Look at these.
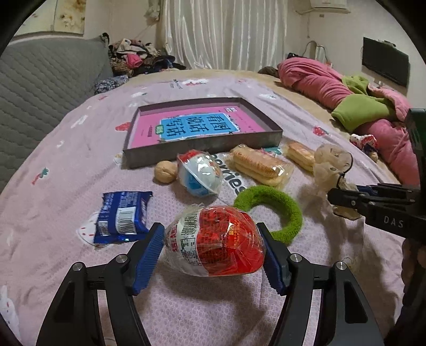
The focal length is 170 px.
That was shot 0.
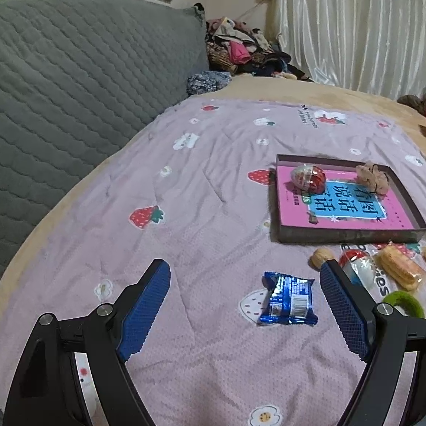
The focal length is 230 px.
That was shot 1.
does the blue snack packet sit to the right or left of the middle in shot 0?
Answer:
left
